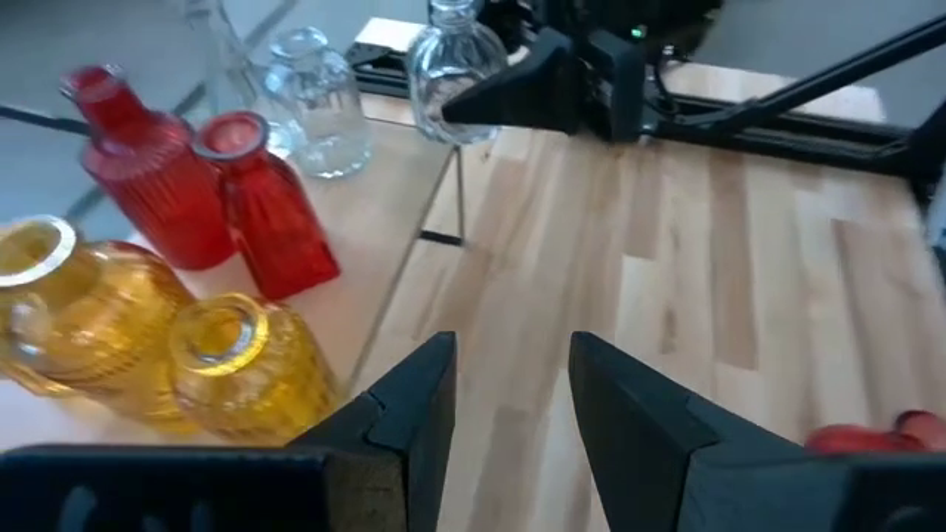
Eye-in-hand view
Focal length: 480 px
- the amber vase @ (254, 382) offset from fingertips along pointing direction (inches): 3
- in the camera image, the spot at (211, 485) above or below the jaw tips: below
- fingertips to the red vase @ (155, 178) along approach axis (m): 0.17
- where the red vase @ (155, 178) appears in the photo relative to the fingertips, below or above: above
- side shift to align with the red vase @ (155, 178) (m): 0.19 left
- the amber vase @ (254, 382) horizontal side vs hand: left
